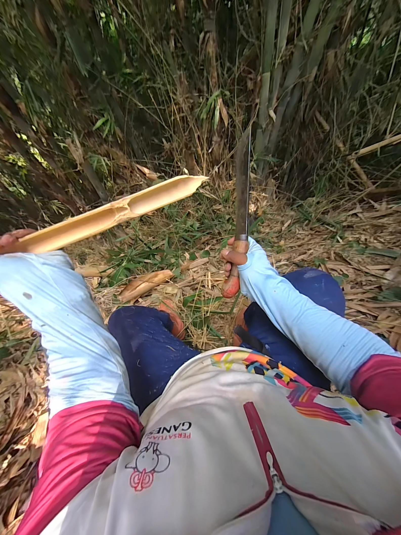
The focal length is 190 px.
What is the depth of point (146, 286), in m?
1.14
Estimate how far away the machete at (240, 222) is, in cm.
41.1
